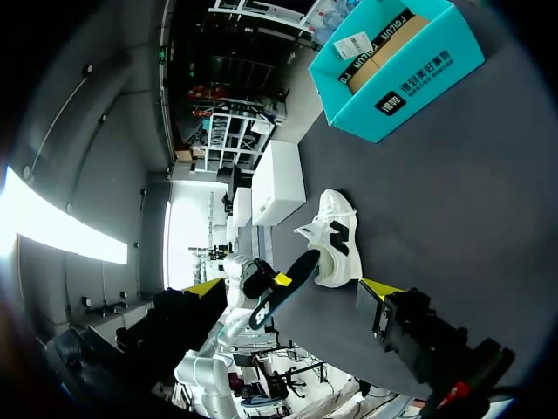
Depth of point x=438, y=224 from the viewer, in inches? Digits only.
10.7
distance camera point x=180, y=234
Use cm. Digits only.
432.1
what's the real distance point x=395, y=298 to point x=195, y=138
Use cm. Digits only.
431.4
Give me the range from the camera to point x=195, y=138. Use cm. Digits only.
337.7
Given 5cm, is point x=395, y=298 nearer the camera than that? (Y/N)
N
